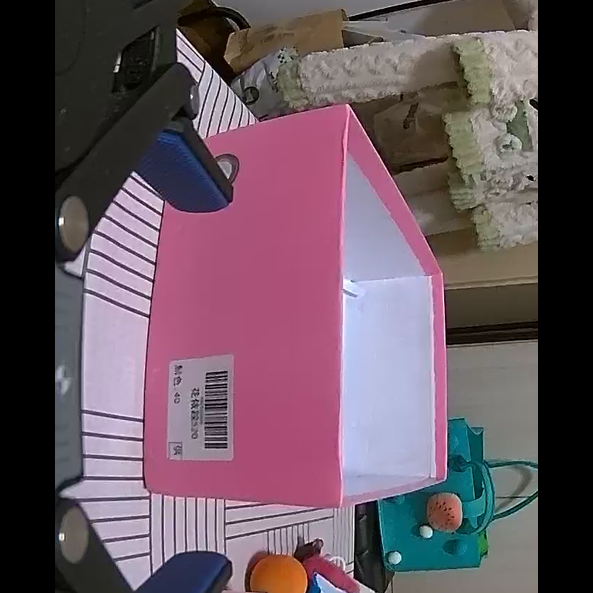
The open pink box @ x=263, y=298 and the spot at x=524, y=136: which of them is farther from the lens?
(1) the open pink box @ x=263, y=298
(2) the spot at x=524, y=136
2
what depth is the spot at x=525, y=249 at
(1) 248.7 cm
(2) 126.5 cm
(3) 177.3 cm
2
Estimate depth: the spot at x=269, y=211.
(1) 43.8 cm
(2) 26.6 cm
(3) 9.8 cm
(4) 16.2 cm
2
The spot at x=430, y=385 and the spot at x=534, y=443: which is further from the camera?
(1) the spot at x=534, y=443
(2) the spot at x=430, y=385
1
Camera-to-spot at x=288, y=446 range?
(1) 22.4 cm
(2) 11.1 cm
1
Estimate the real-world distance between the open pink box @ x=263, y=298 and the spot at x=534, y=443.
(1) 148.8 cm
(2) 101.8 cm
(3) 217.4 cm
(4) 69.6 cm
2
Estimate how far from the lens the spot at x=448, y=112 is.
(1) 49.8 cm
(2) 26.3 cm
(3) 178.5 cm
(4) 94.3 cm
4
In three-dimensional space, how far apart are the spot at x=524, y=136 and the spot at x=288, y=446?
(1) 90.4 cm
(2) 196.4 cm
1
